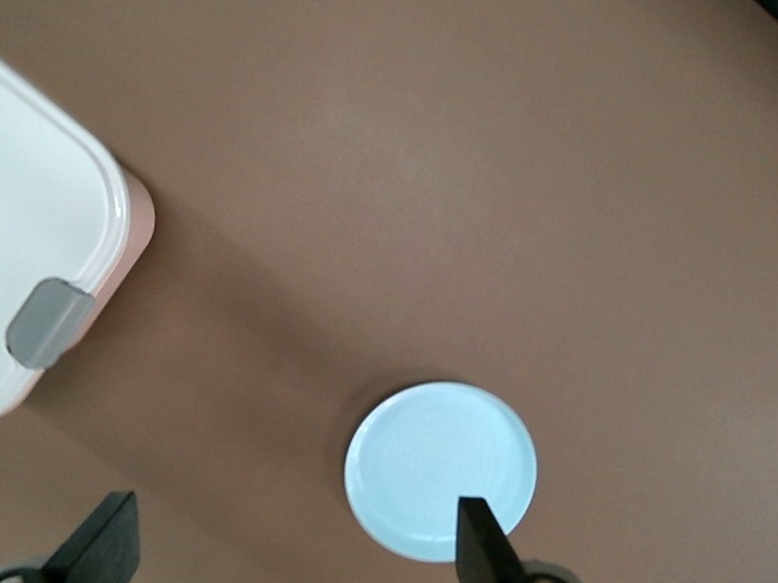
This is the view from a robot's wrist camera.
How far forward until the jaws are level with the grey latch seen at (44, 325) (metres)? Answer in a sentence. The forward distance from the fingertips along the gripper's axis to the grey latch seen at (44, 325) is 0.204 metres.
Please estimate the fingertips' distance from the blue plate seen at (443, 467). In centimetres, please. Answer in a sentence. The blue plate seen at (443, 467) is located 40.4 centimetres from the end effector's fingertips.
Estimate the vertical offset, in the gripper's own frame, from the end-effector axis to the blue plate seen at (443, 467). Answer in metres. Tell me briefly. You'd move 0.138 metres down.
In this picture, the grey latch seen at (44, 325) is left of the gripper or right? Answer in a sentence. To reach the grey latch seen at (44, 325), the hand has to go left.
